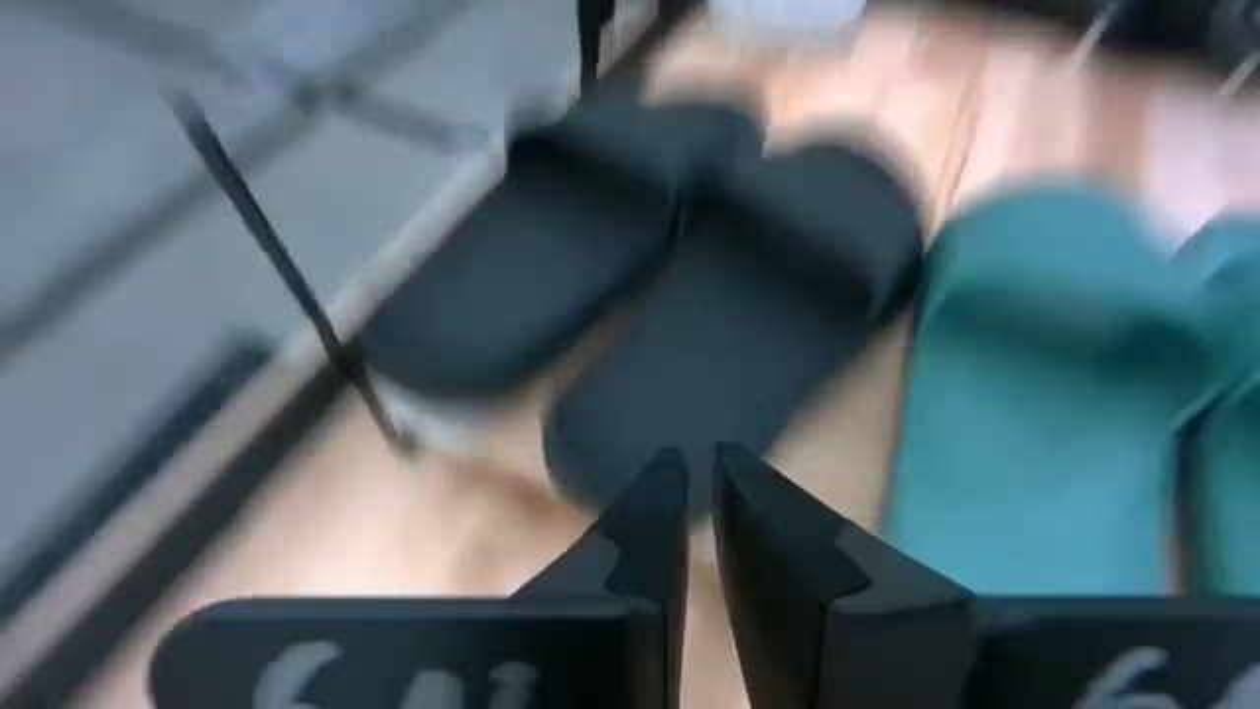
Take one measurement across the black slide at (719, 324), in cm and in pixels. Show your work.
True size ≈ 7.6 cm
Edges: (665, 272), (801, 403)
Apparent size = sqrt((801 - 665)^2 + (403 - 272)^2) = 189 px
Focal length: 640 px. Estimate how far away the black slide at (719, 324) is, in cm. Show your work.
Distance from the camera = focal length * true size / apparent size = 640 * 7.6 / 189 = 25.7 cm
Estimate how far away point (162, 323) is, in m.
1.386
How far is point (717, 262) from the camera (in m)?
0.267
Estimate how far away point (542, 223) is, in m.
0.272
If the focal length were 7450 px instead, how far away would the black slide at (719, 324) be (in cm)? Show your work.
Distance from the camera = focal length * true size / apparent size = 7450 * 7.6 / 189 = 299.6 cm
